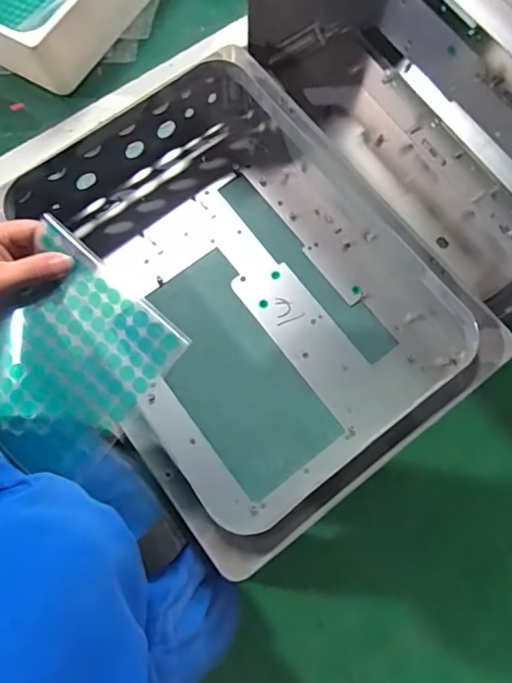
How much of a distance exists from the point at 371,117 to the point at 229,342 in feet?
1.259

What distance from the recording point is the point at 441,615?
120.0 centimetres

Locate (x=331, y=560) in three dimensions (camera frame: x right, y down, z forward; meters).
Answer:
(0.178, 0.519, 1.251)

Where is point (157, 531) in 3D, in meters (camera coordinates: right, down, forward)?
(-0.083, 0.158, 0.433)

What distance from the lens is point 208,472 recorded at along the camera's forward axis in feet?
1.873

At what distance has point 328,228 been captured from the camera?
0.631 m

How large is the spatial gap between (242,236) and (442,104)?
332 mm

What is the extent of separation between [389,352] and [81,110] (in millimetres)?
504

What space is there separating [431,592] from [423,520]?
0.155 meters

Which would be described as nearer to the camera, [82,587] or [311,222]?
[82,587]

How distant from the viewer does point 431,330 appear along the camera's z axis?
59.7cm

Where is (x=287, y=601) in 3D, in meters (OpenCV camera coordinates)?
(0.073, 0.622, 1.262)

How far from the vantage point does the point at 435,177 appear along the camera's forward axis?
65.2 centimetres

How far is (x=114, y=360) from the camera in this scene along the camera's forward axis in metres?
0.361

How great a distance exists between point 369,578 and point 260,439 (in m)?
0.818

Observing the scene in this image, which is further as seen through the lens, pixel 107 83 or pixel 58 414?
pixel 107 83

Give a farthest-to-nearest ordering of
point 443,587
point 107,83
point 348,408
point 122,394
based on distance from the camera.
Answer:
point 443,587 → point 107,83 → point 348,408 → point 122,394

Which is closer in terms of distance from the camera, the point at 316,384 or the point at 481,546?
the point at 316,384

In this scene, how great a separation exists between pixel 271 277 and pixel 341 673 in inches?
41.15

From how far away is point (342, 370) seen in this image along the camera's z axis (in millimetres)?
597

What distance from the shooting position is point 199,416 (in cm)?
60.4

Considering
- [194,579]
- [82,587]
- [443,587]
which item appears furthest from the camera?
[443,587]

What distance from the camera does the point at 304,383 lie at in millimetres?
594
